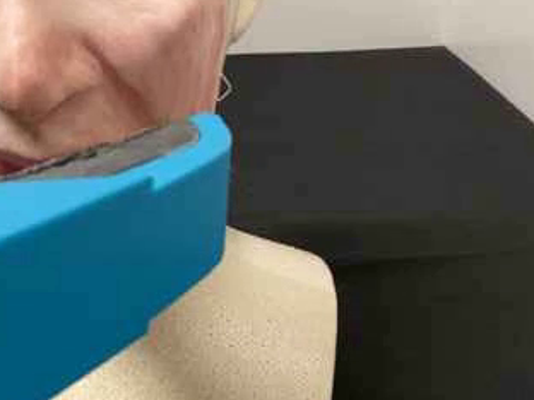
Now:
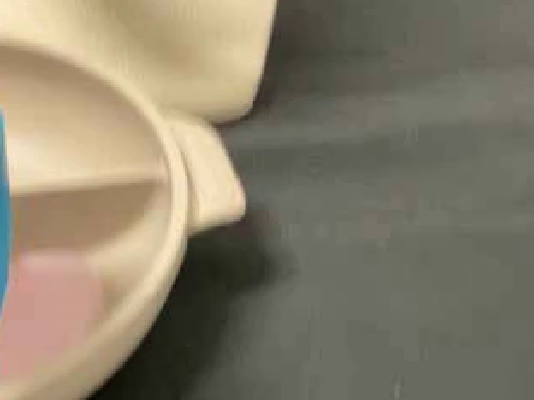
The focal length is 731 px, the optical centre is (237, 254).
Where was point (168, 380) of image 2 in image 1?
out of view
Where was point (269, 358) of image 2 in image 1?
out of view
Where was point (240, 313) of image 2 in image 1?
out of view
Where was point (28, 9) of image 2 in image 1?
out of view
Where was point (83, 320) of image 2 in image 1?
out of view
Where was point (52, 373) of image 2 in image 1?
out of view
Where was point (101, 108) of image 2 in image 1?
out of view
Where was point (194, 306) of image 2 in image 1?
out of view
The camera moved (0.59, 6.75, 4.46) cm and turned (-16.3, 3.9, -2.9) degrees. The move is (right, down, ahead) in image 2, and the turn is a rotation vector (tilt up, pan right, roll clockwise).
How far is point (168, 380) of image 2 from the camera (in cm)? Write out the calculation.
Match in image 1: out of view, so can't triangulate
Depth ~ 23.5 cm
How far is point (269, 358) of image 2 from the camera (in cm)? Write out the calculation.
Match in image 1: out of view, so can't triangulate
Depth ~ 24.1 cm
